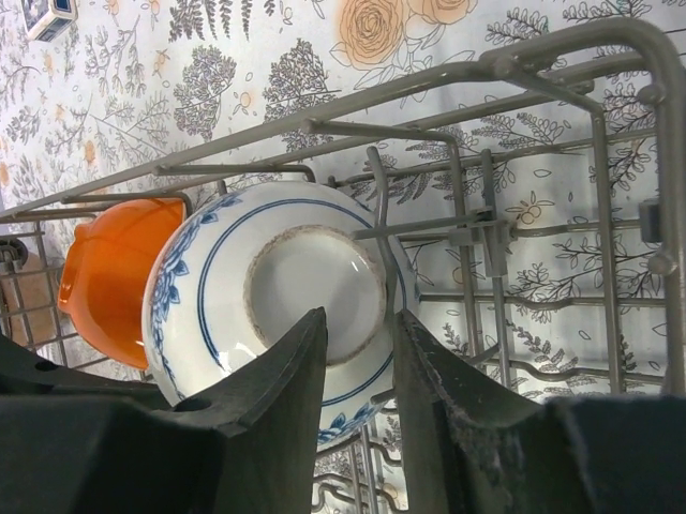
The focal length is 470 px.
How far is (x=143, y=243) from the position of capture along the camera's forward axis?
0.915 feet

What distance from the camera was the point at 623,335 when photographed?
0.561ft

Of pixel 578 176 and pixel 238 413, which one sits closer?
pixel 238 413

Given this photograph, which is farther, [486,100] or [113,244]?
[113,244]

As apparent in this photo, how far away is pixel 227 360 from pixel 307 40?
175mm

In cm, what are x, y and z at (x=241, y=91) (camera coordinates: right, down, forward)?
(-6.1, -10.1, 28.5)

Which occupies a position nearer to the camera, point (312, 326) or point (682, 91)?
point (682, 91)

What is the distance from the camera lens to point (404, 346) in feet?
0.371

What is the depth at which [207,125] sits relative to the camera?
1.024ft

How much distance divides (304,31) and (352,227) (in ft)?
0.442

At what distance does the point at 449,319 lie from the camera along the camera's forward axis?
0.715 ft

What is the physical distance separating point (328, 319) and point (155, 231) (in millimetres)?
168

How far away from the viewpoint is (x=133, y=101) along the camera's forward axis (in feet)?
1.199

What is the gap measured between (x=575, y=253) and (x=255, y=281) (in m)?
0.122

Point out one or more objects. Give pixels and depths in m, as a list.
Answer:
- blue-and-white bowl (279, 278): 0.161 m

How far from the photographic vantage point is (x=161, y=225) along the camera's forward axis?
0.947ft

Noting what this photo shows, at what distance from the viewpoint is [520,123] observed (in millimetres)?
183

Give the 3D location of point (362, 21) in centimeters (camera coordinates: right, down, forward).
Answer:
(1.0, -11.3, 22.2)
